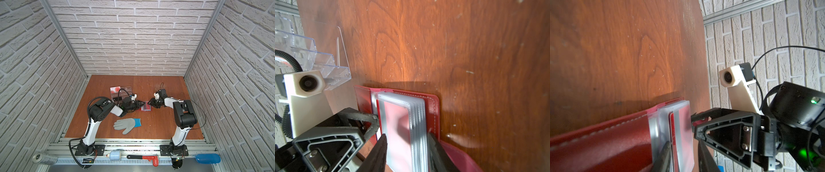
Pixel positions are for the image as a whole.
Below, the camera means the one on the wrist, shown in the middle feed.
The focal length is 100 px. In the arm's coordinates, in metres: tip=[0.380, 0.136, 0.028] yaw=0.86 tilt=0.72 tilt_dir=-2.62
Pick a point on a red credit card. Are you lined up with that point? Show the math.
Red credit card: at (396, 119)
Going straight down, the gripper lands at: (405, 139)
Error right in the image ~ -0.011 m
Error up in the image ~ 0.016 m
Image right, in the arm's axes = (cos(yaw), sin(yaw)) = (cos(0.86), sin(0.86)) = (0.652, 0.758)
Image up, in the arm's axes = (-sin(yaw), cos(yaw)) = (-0.758, 0.652)
Move = error right * image right + error up * image up = -0.011 * (0.652, 0.758) + 0.016 * (-0.758, 0.652) = (-0.019, 0.002) m
New position = tip + move = (0.380, 0.136) + (-0.019, 0.002) = (0.361, 0.138) m
Distance to move = sqrt((-0.019)**2 + 0.002**2) = 0.019 m
Lined up (within 0.02 m)? 0.019 < 0.02, so yes
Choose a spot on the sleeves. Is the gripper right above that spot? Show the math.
Sleeves: at (418, 113)
Going straight down, the gripper lands at: (405, 139)
Error right in the image ~ 0.008 m
Error up in the image ~ 0.026 m
Image right, in the arm's axes = (cos(yaw), sin(yaw)) = (cos(0.86), sin(0.86)) = (0.652, 0.758)
Image up, in the arm's axes = (-sin(yaw), cos(yaw)) = (-0.758, 0.652)
Move = error right * image right + error up * image up = 0.008 * (0.652, 0.758) + 0.026 * (-0.758, 0.652) = (-0.014, 0.023) m
New position = tip + move = (0.380, 0.136) + (-0.014, 0.023) = (0.366, 0.159) m
Distance to move = sqrt((-0.014)**2 + 0.023**2) = 0.027 m
Lined up (within 0.02 m)? 0.027 >= 0.02, so no
